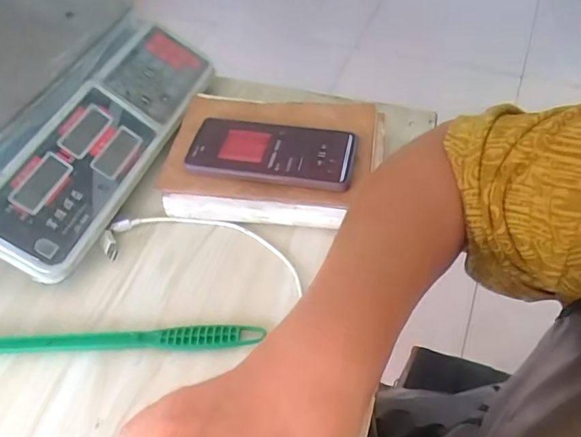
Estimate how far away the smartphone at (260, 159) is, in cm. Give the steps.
Edges: (190, 144), (353, 164)
Actual span across the view ≈ 16.2 cm
Apparent span = √((353 - 190)² + (164 - 144)²) = 164 px
Focal length ≈ 500 px
Distance = focal length × actual span / apparent span = 500 × 16.2 / 164 = 49.4 cm
